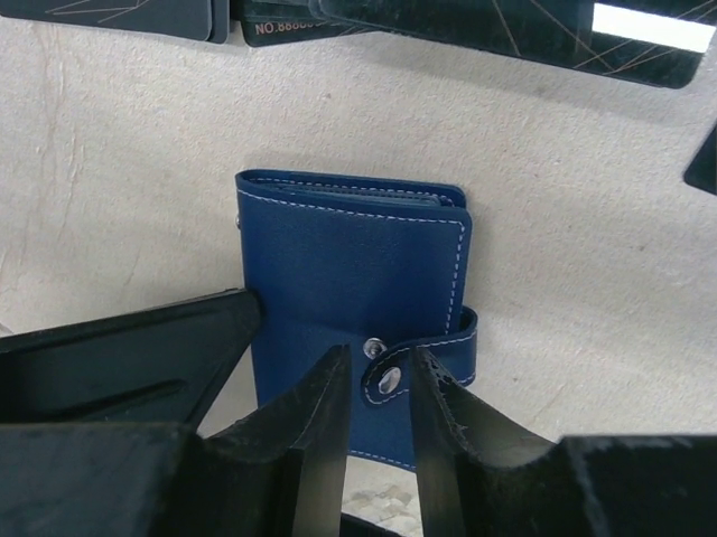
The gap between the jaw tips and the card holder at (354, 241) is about 4 cm.
